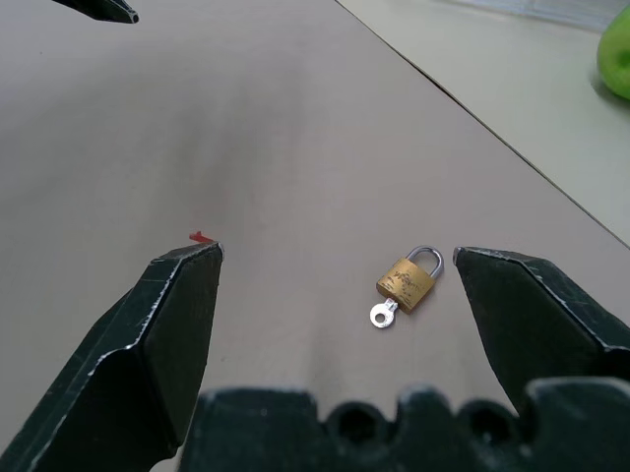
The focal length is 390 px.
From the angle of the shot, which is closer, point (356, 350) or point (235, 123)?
point (356, 350)

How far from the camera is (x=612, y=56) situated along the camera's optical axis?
0.905 ft

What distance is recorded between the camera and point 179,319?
0.071 metres

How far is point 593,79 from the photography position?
310mm

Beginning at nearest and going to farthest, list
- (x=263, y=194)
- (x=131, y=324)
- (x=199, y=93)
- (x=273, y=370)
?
(x=131, y=324), (x=273, y=370), (x=263, y=194), (x=199, y=93)

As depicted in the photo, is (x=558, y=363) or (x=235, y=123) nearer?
(x=558, y=363)

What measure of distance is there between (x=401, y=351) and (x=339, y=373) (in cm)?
3.1

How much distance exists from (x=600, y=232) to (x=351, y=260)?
149mm

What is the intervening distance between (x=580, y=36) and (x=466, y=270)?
366mm

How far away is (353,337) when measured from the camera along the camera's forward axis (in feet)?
0.620

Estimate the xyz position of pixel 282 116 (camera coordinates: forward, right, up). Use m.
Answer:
(0.286, -0.021, 0.086)

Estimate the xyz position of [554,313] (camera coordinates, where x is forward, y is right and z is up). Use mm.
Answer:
(66, 41, -14)

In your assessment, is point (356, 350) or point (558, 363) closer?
point (558, 363)

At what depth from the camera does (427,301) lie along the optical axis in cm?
19.8

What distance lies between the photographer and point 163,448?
0.067 m

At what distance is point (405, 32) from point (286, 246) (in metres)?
0.252

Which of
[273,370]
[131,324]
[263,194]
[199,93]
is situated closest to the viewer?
[131,324]

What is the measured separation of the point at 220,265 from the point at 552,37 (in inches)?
15.13

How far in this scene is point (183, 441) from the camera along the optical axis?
0.225 ft

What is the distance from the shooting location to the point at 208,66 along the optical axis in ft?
1.060

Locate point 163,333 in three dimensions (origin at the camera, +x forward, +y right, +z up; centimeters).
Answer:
(6.4, -2.4, -1.6)

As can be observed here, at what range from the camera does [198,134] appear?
0.275 m
